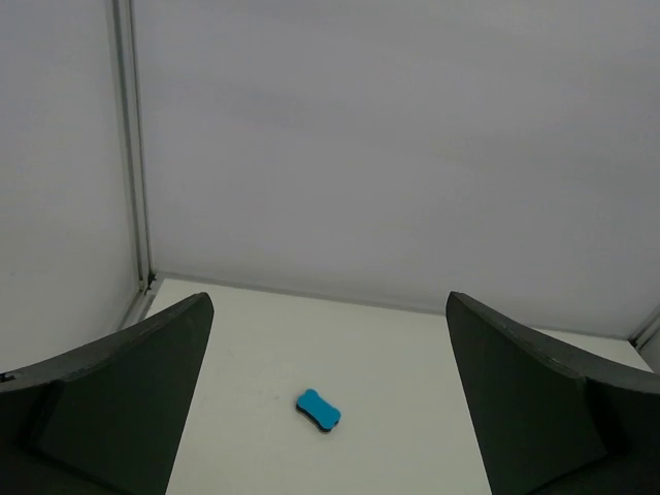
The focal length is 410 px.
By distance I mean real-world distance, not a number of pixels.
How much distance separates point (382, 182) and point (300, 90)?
219 millimetres

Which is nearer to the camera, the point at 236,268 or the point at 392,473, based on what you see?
the point at 392,473

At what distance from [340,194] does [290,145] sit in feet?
0.432

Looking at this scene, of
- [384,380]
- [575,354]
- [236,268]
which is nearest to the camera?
[575,354]

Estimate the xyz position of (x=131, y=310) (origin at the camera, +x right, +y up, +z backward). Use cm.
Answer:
(-40.5, -11.5, -81.2)

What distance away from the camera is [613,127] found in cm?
69.8

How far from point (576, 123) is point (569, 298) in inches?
16.61

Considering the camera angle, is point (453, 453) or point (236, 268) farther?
point (236, 268)

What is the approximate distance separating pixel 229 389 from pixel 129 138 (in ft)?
1.506

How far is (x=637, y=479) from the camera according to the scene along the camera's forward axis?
62mm

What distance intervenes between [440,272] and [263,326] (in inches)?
15.51

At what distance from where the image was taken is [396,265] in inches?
34.17

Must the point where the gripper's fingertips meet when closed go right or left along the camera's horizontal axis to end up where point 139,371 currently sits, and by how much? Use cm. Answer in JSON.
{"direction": "left", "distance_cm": 4.4}

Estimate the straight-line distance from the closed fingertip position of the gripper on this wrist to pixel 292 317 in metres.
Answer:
0.685

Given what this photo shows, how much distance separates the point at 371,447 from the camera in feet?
2.058

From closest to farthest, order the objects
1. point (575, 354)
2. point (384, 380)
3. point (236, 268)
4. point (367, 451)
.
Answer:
point (575, 354)
point (367, 451)
point (384, 380)
point (236, 268)

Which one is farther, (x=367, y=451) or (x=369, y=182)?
(x=369, y=182)

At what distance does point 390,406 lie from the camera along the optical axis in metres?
0.692

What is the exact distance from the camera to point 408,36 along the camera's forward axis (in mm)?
616

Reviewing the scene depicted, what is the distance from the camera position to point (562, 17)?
602 millimetres

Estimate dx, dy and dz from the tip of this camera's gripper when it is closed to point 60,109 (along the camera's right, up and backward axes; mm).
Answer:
(-336, 196, -347)

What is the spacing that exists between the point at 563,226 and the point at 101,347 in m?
0.893

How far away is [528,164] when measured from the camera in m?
0.736

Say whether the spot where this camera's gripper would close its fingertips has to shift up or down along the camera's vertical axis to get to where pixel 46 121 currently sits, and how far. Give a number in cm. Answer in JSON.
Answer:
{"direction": "up", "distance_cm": 17.4}

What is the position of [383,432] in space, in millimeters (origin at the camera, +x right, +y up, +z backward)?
(83, -288, -650)

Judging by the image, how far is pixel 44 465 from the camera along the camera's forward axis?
0.066 metres

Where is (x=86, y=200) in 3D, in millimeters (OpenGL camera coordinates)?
(-365, 79, -596)
